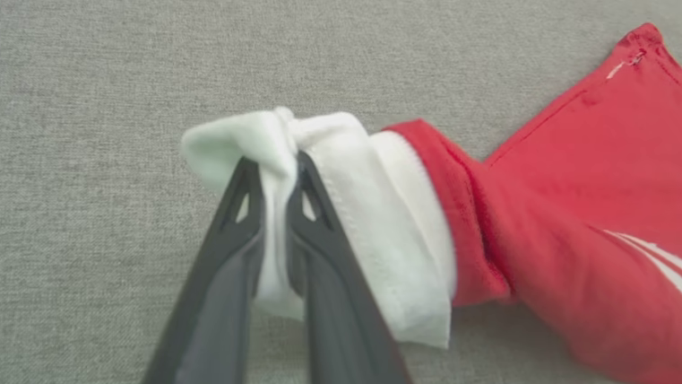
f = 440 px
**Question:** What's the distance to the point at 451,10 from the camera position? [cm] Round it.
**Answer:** 29

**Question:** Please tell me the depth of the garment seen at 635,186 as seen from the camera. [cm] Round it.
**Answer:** 26

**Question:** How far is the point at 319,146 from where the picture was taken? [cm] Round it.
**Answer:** 10

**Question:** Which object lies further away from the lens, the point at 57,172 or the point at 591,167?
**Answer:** point at 591,167

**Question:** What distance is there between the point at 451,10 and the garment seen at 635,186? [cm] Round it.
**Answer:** 15

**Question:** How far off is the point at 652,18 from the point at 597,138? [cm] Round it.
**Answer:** 21

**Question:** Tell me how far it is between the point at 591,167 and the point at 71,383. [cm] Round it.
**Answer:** 26

